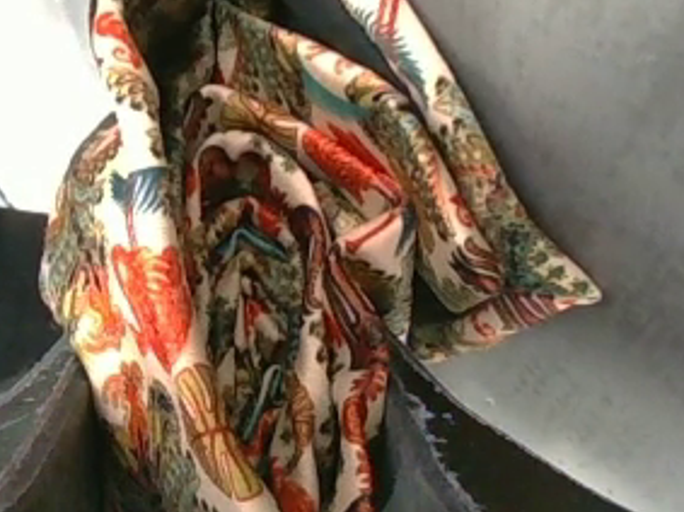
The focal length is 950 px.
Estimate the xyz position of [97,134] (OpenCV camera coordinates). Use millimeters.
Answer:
(-33, -17, 126)

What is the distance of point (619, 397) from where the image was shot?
4.82 inches

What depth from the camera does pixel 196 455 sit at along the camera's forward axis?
0.355 feet

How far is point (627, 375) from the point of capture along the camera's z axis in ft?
0.390

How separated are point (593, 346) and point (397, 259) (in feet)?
0.087

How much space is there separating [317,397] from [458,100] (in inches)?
1.55

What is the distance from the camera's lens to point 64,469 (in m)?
0.087

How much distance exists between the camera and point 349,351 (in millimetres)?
122

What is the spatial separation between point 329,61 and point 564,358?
50mm

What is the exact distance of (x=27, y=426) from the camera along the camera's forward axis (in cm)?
9.8

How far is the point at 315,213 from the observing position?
0.121 meters

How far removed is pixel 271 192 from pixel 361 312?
20 millimetres

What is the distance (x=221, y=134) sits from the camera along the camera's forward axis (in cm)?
12.6

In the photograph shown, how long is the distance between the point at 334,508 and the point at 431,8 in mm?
60

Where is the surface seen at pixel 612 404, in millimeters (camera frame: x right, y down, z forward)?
(34, 19, 125)

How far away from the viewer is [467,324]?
0.437ft

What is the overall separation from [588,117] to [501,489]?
0.127 ft

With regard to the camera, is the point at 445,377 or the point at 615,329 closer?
the point at 615,329

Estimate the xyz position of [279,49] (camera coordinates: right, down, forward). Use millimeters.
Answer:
(-9, -29, 130)
